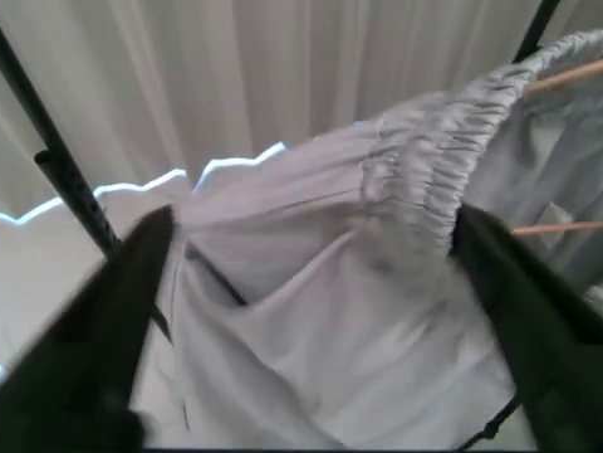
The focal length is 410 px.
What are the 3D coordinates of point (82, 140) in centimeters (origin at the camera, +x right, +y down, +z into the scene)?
(-67.7, -26.6, 122.2)

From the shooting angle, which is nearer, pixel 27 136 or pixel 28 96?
pixel 28 96

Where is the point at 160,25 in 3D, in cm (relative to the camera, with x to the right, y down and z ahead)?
(-36.4, -51.6, 103.0)

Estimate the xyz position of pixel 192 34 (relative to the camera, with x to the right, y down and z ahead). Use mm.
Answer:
(-294, -518, 1087)

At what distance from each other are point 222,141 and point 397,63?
25.44 inches

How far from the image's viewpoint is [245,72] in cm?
122.1

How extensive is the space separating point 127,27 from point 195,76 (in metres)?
0.228

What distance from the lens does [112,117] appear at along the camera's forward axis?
3.892 feet

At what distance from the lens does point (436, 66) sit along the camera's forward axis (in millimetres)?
1445

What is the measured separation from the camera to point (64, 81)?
1059 mm

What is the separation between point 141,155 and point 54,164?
87.4 cm

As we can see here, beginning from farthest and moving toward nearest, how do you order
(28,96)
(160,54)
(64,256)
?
(64,256), (160,54), (28,96)

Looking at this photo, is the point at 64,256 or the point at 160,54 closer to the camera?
the point at 160,54

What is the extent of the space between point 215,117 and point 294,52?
1.074 feet

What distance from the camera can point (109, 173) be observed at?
135.2 cm

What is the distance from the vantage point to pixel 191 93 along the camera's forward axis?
4.021 ft

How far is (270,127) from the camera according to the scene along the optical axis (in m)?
1.436

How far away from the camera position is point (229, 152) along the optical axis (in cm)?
147.1

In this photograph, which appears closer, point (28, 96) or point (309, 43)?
point (28, 96)

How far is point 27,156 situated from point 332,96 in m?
0.961

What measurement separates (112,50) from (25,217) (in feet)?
2.233

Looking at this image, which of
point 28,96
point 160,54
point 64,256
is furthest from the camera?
point 64,256

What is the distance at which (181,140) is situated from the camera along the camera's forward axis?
1.317 metres
